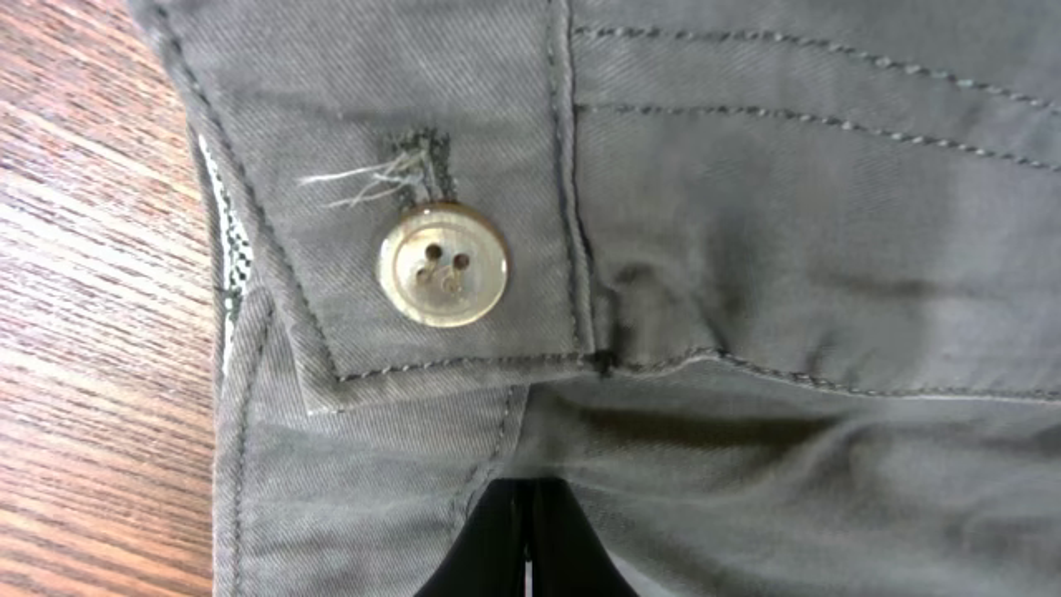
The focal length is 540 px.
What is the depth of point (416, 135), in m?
0.070
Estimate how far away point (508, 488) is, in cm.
8.2
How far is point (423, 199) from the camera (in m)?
0.072
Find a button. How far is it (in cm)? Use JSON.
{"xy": [443, 251], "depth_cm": 7.5}
